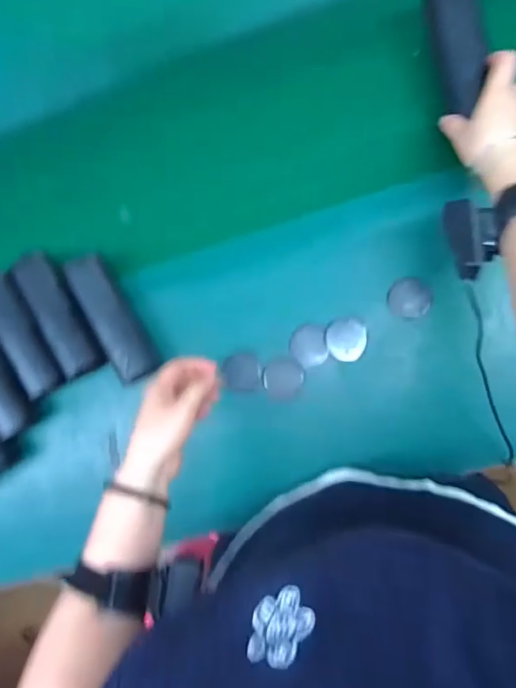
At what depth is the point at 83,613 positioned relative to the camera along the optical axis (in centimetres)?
39.0

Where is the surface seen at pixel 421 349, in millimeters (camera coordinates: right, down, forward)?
(198, 7, 605)

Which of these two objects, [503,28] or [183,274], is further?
[503,28]

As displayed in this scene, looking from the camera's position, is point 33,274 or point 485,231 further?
point 33,274

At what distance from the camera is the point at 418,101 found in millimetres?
606

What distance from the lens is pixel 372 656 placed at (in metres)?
0.22

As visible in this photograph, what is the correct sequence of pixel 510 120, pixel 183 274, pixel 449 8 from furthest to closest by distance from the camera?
1. pixel 183 274
2. pixel 449 8
3. pixel 510 120

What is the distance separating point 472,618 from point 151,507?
289 mm

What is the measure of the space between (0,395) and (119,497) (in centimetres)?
29.4

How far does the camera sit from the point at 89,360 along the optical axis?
0.62 meters

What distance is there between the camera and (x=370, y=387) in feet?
1.97

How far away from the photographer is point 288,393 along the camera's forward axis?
62.7cm

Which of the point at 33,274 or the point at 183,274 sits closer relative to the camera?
the point at 33,274

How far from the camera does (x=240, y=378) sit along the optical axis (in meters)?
0.64

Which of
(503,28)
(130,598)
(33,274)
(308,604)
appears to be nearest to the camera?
(308,604)

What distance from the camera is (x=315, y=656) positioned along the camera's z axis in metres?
0.23

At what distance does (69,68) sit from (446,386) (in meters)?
0.97

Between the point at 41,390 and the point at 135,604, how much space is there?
307 millimetres

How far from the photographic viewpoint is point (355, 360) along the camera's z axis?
59.8cm

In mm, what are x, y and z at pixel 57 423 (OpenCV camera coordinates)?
(-262, 104, 655)

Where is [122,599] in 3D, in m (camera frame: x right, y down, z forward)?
(-0.109, 0.205, 0.402)

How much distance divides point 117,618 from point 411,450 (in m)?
0.37

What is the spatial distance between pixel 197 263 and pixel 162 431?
12.97 inches
